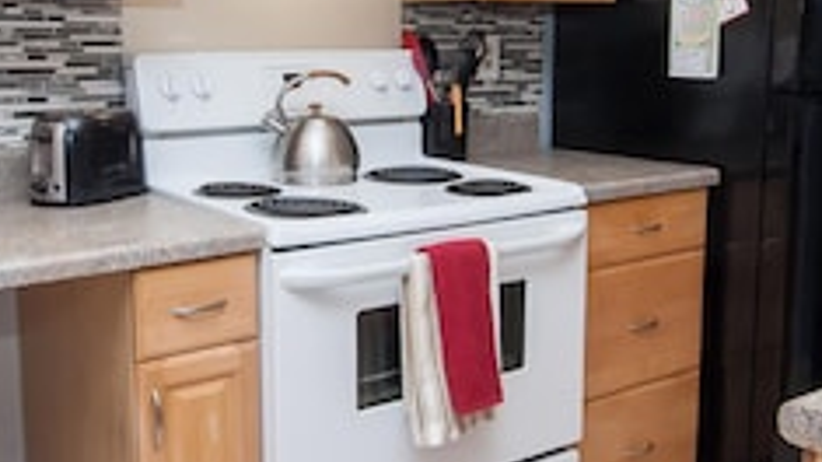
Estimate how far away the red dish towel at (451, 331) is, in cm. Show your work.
Edge pixels: (445, 240), (456, 438)
Physical span ≈ 36.0 cm
Span in pixels = √((456 − 445)² + (438 − 240)²) = 198 px
Focal length ≈ 970 px
Distance from the camera = focal length × physical span / span in pixels = 970 × 36.0 / 198 = 176.4 cm
